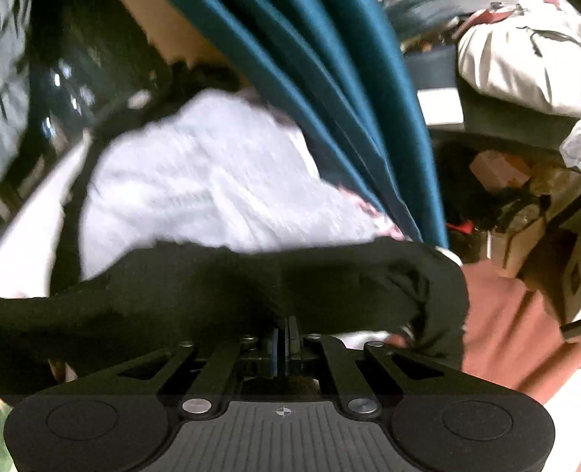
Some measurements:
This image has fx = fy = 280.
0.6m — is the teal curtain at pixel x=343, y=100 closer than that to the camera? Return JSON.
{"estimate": true}
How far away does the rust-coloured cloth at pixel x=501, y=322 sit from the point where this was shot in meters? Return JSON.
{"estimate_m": 0.264}
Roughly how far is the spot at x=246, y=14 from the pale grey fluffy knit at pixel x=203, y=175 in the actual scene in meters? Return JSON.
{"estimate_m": 0.169}
